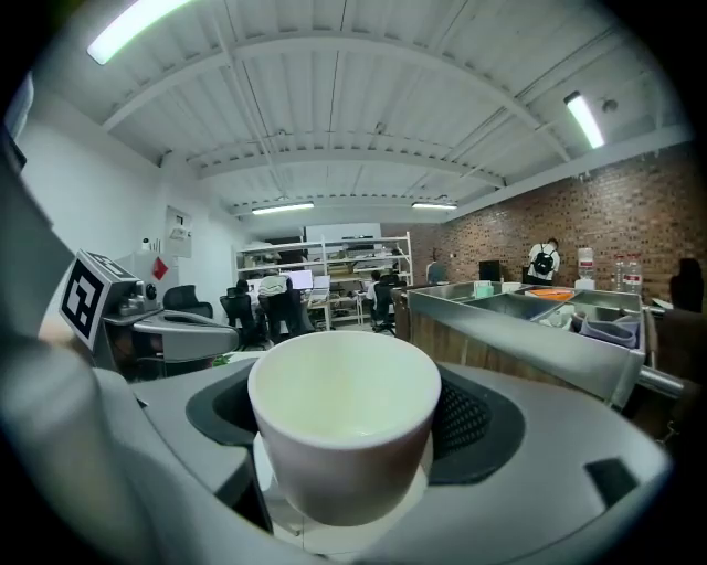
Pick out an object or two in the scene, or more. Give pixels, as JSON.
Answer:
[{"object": "cup", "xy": [343, 441]}]

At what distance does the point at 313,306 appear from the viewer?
2.349 m

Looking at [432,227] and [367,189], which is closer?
[367,189]

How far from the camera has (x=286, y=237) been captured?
4933mm

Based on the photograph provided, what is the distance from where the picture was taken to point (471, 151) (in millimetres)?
1832

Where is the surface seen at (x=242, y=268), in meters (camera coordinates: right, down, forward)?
(-2.289, -0.258, 3.264)

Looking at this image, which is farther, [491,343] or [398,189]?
[398,189]

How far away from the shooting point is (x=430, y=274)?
488.1 cm

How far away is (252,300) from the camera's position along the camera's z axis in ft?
8.195

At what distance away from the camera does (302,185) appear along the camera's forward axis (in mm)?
2852

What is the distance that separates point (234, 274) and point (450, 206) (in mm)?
4912

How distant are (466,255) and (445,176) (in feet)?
7.020

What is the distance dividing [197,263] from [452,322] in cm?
277.9

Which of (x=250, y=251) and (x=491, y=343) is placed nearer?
(x=491, y=343)

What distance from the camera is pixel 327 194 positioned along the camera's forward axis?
332.6 centimetres

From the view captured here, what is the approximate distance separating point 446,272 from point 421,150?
11.844ft

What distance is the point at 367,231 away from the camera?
15.778ft

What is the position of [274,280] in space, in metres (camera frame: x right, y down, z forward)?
(-0.766, 0.003, 1.654)
